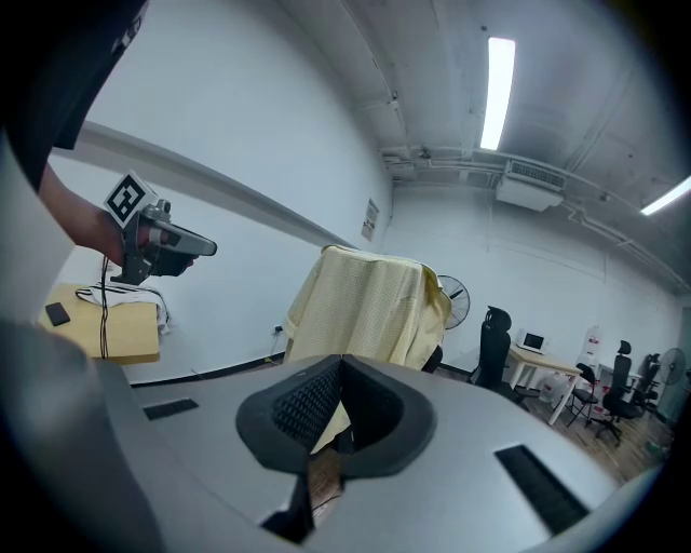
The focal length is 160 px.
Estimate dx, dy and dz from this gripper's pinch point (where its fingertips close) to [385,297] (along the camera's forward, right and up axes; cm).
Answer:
(24.4, 9.6, 0.5)

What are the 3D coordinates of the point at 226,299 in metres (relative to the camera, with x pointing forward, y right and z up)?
(1.069, -0.897, -0.182)

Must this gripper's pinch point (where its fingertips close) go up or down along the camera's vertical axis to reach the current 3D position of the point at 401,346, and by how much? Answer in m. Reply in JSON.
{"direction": "down", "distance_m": 0.100}

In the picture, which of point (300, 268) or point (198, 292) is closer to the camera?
point (198, 292)

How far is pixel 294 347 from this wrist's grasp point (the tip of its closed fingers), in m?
0.400

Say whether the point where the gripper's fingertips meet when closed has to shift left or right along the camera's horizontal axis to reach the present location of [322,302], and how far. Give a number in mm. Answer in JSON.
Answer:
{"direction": "left", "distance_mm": 53}

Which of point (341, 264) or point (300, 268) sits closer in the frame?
point (341, 264)

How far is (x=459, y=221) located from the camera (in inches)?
94.13

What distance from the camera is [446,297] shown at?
1.274ft

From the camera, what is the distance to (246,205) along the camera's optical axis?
1.064 meters

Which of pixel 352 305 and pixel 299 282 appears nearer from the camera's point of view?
pixel 352 305

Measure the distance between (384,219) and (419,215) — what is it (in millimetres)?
640

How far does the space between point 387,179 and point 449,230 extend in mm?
1402

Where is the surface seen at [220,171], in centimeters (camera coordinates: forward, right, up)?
(73.1, -73.5, 61.6)

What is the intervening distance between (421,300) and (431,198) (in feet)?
9.991

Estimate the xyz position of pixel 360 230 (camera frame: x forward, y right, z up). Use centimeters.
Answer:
(222.2, 20.2, 62.4)

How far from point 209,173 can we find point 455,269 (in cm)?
312.2

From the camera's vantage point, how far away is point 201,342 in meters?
0.925

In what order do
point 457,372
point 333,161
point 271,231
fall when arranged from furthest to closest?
point 457,372, point 333,161, point 271,231

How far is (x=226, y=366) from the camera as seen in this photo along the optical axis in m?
1.107

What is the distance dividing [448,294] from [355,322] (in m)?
2.347

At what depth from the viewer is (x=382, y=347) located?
340 mm

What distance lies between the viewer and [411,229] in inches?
109.58

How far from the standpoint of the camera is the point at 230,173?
0.783m

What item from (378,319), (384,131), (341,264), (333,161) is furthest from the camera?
(384,131)

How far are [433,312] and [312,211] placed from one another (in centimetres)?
134.8

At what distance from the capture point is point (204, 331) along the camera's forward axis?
0.944m
